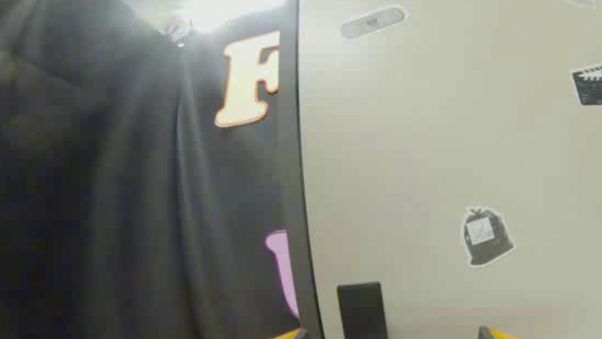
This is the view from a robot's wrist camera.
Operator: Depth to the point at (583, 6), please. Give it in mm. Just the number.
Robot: 214
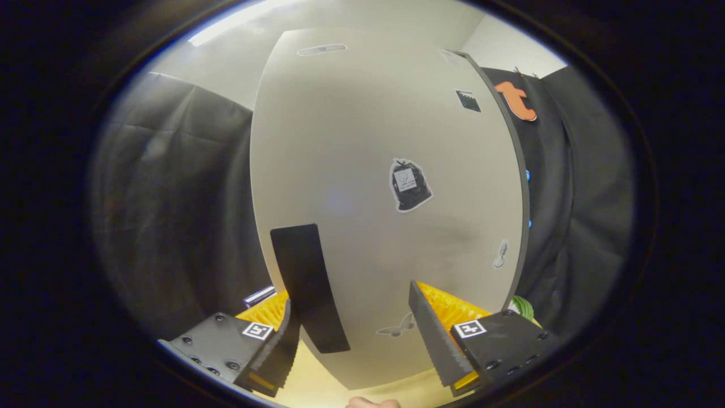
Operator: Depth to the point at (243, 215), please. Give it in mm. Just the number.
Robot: 717
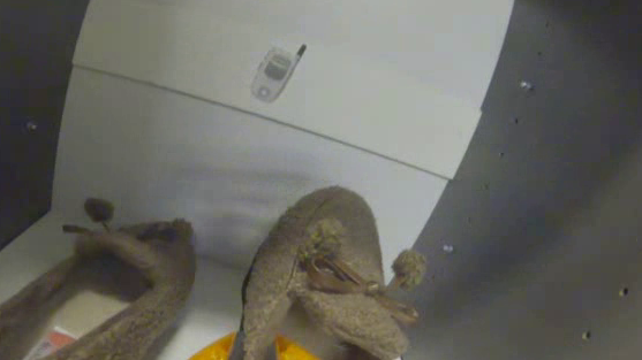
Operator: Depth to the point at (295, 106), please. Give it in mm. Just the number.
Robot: 270
